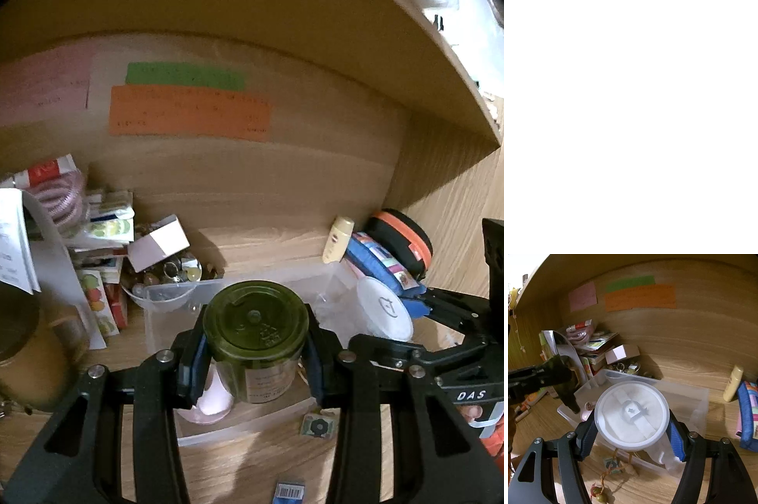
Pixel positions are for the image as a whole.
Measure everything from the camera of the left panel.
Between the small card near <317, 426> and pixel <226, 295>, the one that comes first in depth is pixel <226, 295>.
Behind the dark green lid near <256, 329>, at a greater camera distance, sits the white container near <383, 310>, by 6cm.
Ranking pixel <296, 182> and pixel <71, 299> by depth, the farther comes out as pixel <296, 182>.
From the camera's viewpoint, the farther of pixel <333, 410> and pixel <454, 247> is pixel <454, 247>.
